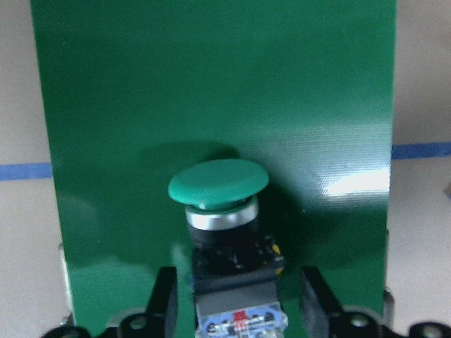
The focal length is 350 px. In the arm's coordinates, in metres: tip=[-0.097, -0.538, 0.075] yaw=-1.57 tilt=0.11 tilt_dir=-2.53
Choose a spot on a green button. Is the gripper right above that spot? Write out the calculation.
Green button: at (214, 185)
Going straight down, the gripper lands at: (241, 282)
Error right in the picture ~ -0.013 m
Error up in the picture ~ 0.049 m
Picture right, in the arm's axes = (cos(yaw), sin(yaw)) = (cos(-1.57), sin(-1.57)) = (0.001, -1.000)
Picture up, in the arm's axes = (-sin(yaw), cos(yaw)) = (1.000, 0.001)
Move = error right * picture right + error up * picture up = -0.013 * (0.001, -1.000) + 0.049 * (1.000, 0.001) = (0.049, 0.013) m
Target = tip + move = (-0.097, -0.538) + (0.049, 0.013) = (-0.048, -0.525) m
Distance to move = sqrt(0.049**2 + 0.013**2) = 0.051 m
Lined up (within 0.02 m)? 0.051 >= 0.02, so no
